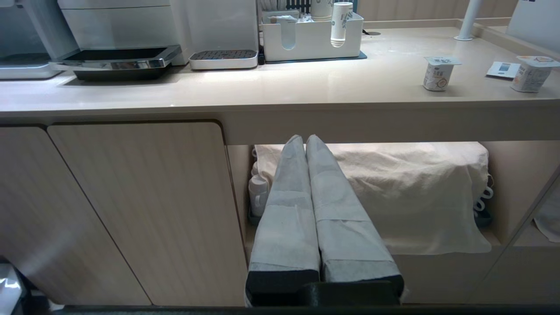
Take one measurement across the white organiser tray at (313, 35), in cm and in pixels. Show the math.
True size ≈ 9.6 cm
Endpoints: (312, 22), (315, 58)
Size in the image = √((315 − 312)² + (58 − 22)²) = 36 px
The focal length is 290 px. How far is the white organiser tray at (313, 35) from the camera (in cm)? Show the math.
Distance = focal length × true size ÷ size in the image = 290 × 9.6 ÷ 36 = 77.3 cm
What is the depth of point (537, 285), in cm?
99.6
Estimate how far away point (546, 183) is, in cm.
72.3
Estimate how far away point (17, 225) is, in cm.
86.3
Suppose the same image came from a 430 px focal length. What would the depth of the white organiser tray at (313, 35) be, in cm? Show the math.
Distance = focal length × true size ÷ size in the image = 430 × 9.6 ÷ 36 = 114.7 cm
